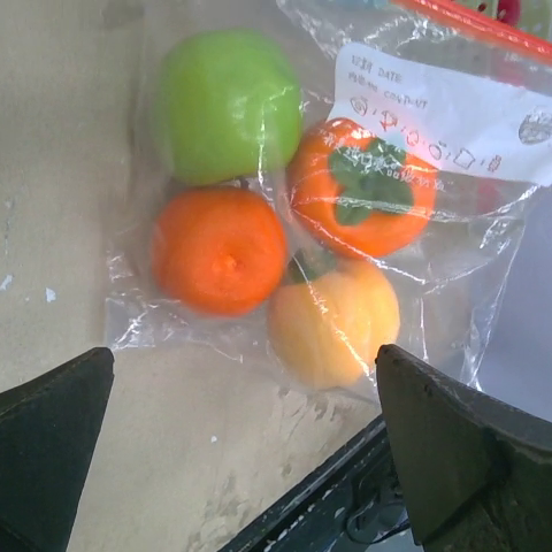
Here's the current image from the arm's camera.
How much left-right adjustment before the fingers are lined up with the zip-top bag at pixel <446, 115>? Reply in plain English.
Best guess: 4.1 inches to the right.
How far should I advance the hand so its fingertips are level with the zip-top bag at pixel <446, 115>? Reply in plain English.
It's 5.5 inches.
